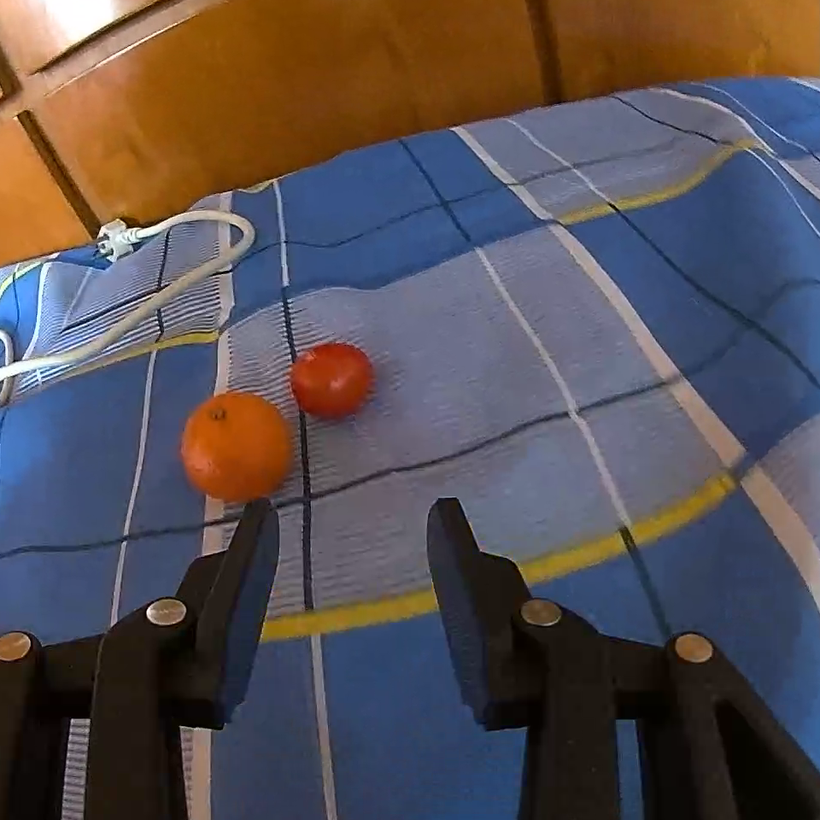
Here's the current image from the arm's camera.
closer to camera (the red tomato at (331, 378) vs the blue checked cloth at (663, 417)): The blue checked cloth.
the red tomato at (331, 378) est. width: 32 mm.
